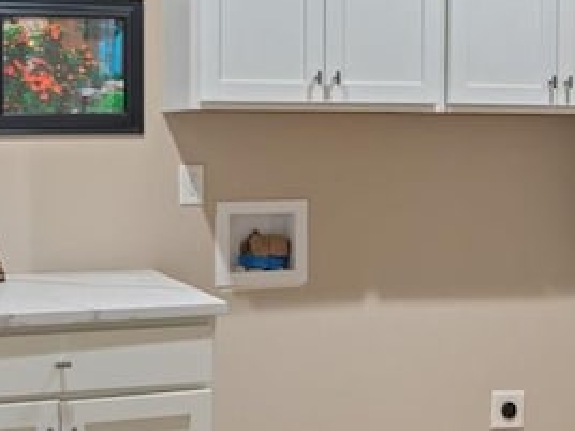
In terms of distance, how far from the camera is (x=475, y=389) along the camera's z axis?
11.3 ft

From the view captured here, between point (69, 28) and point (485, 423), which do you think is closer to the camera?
point (69, 28)

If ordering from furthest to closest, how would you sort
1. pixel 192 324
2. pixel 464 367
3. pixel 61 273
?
pixel 464 367 → pixel 61 273 → pixel 192 324

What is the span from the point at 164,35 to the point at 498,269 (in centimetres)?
134

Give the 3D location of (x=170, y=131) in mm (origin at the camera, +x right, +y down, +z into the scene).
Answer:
(-340, -243, 2982)

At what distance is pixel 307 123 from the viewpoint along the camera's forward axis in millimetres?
3138

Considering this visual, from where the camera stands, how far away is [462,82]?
298cm

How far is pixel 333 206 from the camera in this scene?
10.5 feet

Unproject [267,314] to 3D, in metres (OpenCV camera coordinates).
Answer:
(-0.06, 0.29, 3.14)

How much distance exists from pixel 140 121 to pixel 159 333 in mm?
792

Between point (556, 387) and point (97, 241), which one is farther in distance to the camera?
point (556, 387)

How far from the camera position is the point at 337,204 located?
3.20 meters

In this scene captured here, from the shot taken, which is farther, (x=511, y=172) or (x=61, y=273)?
(x=511, y=172)

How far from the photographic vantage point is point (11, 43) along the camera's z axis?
277 centimetres

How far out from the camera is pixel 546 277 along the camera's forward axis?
11.5 ft

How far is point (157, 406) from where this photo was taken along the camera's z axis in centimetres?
237

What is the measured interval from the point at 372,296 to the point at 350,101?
70cm

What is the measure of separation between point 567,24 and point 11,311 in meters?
1.83

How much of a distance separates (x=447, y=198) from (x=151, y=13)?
3.67 feet

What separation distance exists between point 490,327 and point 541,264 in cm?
27

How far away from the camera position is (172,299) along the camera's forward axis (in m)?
2.44

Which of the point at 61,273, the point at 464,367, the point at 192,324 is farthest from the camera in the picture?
the point at 464,367

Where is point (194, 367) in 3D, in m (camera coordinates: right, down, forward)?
(-0.22, 0.35, 2.41)
